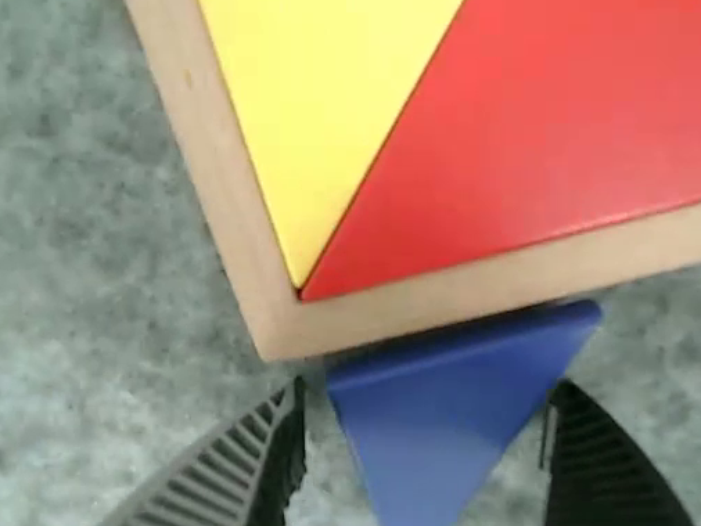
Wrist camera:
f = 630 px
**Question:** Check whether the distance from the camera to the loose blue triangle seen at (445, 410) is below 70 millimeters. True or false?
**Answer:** false

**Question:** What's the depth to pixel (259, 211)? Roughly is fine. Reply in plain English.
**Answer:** Roughly 97 millimeters from the viewpoint.

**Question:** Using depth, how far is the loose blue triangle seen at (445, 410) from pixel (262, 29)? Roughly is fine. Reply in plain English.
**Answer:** Roughly 66 millimeters.

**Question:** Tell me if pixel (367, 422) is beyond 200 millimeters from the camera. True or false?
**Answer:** false

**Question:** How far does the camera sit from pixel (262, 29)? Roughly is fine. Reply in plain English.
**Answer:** I'd say 87 millimeters.

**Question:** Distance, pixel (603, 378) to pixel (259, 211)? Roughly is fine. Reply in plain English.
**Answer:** Close to 70 millimeters.

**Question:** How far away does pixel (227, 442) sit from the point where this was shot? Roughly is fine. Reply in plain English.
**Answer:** Close to 96 millimeters.

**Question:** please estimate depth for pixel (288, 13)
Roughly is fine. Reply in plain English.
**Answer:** The camera is 86 millimeters from pixel (288, 13).

